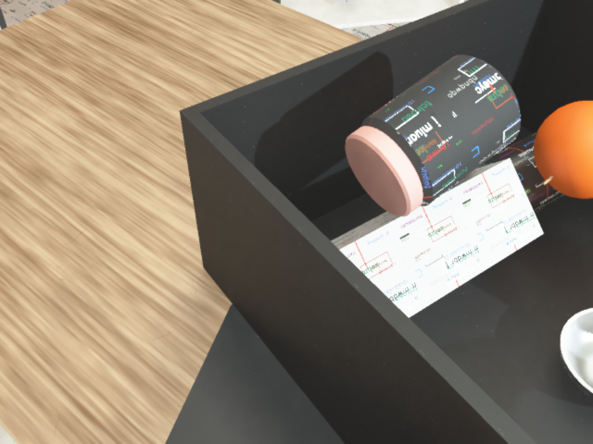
camera-to-spot at pixel [370, 213] distance: 0.634 m.
the jar located at [434, 134] camera depth: 0.452 m.
depth to the box located at [444, 238]: 0.502 m.
the spot at pixel [460, 275] or the spot at pixel [344, 188] nearer camera: The spot at pixel [460, 275].
the spot at pixel [207, 216] camera range: 0.518 m.
the spot at pixel [549, 329] distance from viewpoint: 0.538 m.
the spot at pixel [464, 335] depth from viewpoint: 0.534 m.
